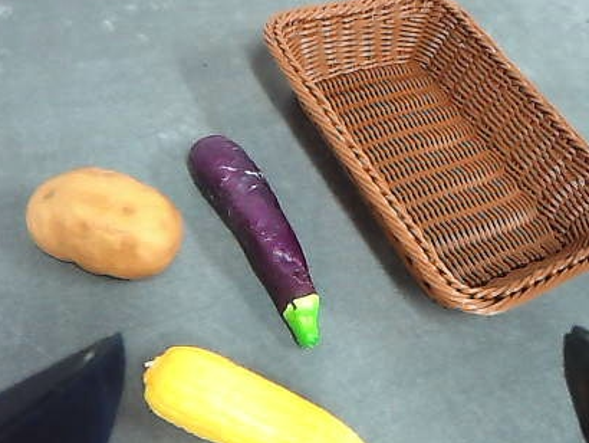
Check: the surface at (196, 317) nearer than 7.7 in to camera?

no

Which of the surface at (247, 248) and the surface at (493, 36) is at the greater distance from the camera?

The surface at (493, 36) is further away.

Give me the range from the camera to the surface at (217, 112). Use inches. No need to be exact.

Close to 21 in.

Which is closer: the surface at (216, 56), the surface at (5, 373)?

The surface at (5, 373).

